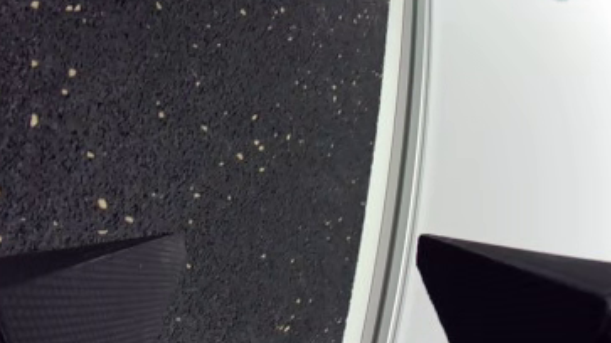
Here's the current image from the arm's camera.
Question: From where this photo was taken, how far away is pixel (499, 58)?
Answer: 19.8 inches

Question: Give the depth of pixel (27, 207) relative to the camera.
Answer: 6.0 inches

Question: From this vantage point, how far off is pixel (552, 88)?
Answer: 17.6 inches

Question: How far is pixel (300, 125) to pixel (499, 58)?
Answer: 14.4 inches

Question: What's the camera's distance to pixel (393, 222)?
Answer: 19.8 inches

